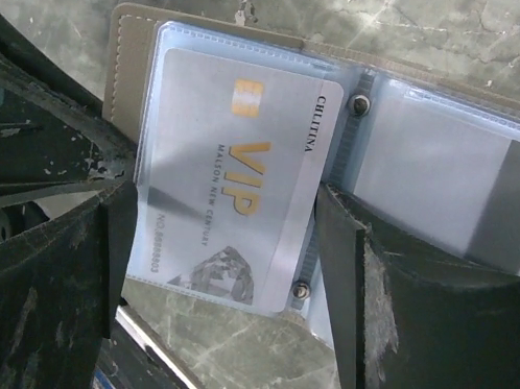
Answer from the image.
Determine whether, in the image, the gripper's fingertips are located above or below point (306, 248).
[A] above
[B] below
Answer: A
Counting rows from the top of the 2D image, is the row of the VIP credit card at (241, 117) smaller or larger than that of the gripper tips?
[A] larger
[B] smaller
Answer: B
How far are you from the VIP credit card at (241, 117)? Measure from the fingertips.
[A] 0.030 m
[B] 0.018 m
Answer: A
